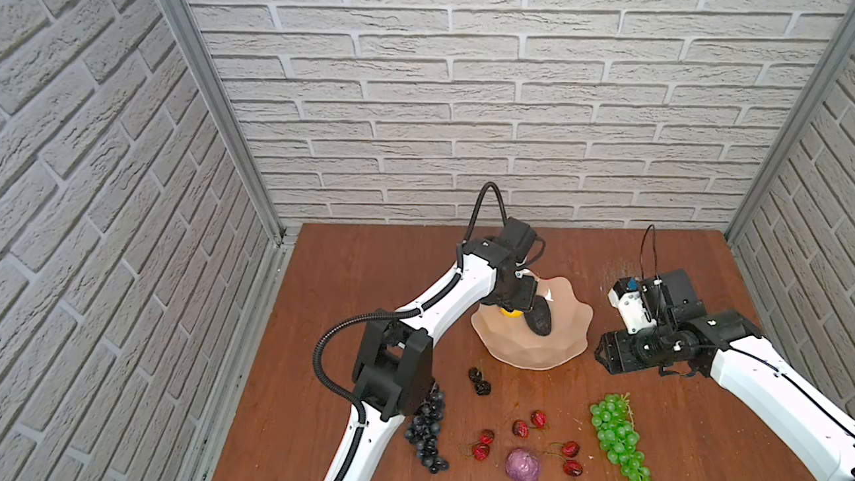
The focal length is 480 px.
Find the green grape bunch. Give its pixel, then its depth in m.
(613, 417), 0.884 m
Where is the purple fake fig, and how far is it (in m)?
(523, 466), 0.819 m
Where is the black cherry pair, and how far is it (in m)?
(481, 388), 0.941 m
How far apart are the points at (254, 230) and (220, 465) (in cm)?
56.1
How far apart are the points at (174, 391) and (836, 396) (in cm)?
123.1
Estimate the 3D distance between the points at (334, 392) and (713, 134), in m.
0.96
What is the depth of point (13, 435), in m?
0.56
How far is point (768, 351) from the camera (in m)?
0.55
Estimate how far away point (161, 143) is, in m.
0.82
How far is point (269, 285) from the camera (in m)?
1.16
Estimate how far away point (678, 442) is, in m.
0.90
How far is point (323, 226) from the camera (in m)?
1.26
